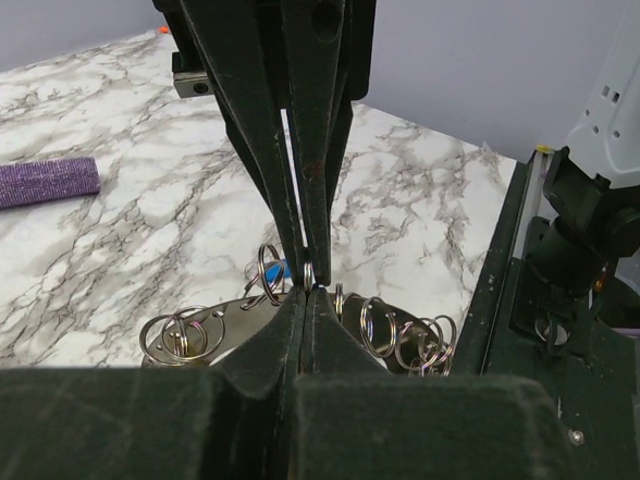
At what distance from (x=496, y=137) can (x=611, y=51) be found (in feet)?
1.315

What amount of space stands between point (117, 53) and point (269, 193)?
2.426 feet

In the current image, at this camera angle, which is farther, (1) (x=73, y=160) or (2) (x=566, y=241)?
(1) (x=73, y=160)

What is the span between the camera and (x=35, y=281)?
0.360 meters

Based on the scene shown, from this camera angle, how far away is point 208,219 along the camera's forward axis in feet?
1.469

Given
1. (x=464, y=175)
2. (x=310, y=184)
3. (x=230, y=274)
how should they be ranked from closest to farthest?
(x=310, y=184)
(x=230, y=274)
(x=464, y=175)

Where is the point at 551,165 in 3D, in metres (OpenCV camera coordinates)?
(0.216, -0.069, 0.393)

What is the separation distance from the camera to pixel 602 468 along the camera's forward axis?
0.306 metres

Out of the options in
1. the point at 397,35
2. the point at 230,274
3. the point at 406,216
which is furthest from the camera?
the point at 397,35

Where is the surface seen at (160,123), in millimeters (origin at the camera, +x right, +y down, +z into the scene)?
(-214, -157, 576)

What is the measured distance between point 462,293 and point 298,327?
1.144 ft

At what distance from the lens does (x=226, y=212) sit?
46.1 cm

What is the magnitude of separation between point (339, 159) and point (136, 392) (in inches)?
5.75

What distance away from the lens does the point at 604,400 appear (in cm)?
34.8

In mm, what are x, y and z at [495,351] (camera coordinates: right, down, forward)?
(157, 99, 376)

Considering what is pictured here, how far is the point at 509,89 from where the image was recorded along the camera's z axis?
0.646 meters

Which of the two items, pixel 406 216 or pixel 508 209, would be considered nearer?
pixel 406 216

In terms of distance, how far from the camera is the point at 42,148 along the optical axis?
49.8cm

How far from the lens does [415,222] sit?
0.495 meters

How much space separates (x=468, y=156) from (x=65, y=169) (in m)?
0.519

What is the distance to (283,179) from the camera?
13.0 cm

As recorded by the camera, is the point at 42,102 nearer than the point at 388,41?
Yes

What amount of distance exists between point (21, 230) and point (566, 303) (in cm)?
53.2
